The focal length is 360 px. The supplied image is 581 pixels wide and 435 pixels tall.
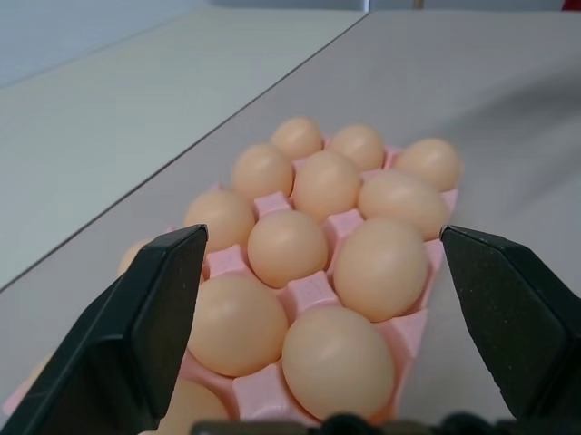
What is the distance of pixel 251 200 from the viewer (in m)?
0.211

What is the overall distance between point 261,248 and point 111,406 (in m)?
0.103

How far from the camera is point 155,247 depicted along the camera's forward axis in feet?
0.254

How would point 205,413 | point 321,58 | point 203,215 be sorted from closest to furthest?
1. point 205,413
2. point 203,215
3. point 321,58

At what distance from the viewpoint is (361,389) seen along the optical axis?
0.119 meters

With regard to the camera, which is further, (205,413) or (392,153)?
(392,153)

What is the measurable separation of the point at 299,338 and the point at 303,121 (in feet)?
0.550

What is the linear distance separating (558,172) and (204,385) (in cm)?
27.2

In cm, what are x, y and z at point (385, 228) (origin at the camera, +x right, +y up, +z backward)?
(4.2, -0.4, -16.0)

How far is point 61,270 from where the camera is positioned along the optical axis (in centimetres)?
22.5

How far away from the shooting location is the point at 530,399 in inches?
2.63

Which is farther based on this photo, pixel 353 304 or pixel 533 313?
pixel 353 304

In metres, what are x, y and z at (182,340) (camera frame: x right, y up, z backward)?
(-0.025, -0.028, -0.082)

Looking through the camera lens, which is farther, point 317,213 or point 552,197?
point 552,197

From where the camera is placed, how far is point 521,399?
0.226 feet

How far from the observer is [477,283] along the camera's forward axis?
85 mm

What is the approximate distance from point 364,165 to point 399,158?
0.023m

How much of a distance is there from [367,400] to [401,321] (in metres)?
0.036

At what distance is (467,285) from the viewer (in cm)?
9.0

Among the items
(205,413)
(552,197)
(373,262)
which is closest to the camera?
(205,413)

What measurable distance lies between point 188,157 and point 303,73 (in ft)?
0.711

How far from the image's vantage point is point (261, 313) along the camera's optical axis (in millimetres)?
143

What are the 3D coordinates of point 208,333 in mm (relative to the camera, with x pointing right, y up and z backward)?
(-30, -42, -131)
